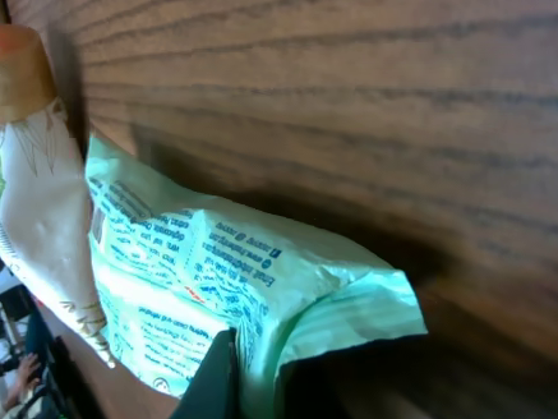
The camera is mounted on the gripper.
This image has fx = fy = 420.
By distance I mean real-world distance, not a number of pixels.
[request] From the spot at column 542, row 368, how far is the spot at column 166, row 203?
[reply] It's about 9.2 cm.
[request] From the spot at column 448, row 199, how far is the spot at column 462, row 317?
[reply] It's about 2.1 cm.
[request] From the spot at column 493, row 235, how far is the spot at column 409, row 222?
[reply] It's about 1.4 cm.
[request] How far is the spot at column 542, row 368 from where the picture was taken?
[reply] Approximately 6.4 cm.
[request] Depth ordering question: the spot at column 409, row 222 in front of the spot at column 166, row 203 relative to the camera?
[reply] Yes
[request] Are the camera and the spot at column 493, row 235 less than 10 cm apart?
[reply] Yes
